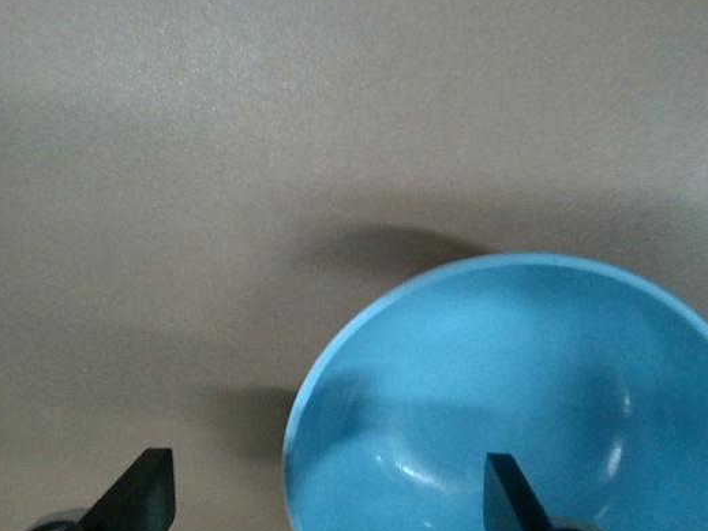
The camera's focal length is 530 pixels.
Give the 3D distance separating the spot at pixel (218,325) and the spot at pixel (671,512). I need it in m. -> 0.169
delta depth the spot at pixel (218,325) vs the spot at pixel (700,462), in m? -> 0.040
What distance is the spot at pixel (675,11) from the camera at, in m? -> 0.170
